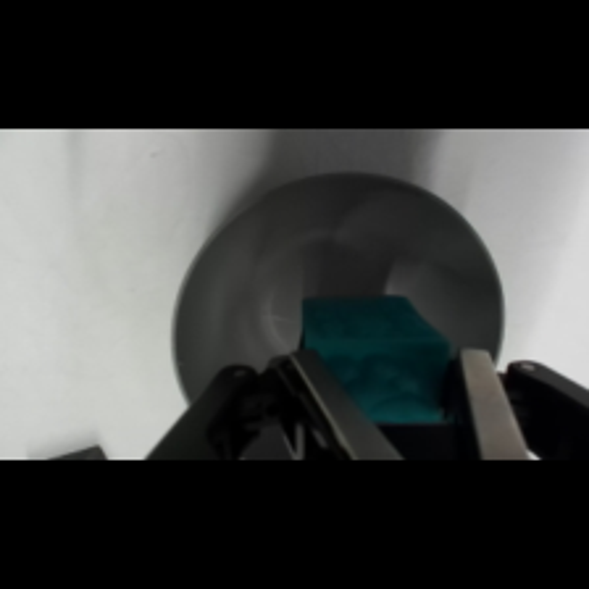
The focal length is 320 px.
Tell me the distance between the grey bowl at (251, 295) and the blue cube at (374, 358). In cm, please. 11.3
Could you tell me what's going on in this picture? A robotic gripper is holding a teal block over a dark round bowl on a pale surface.
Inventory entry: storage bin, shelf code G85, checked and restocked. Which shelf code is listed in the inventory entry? Shelf code G85
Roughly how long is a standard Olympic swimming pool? A standard Olympic swimming pool is 50 metres long.
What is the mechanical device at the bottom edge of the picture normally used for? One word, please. Gripping
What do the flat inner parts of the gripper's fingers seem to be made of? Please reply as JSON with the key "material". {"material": "metal"}
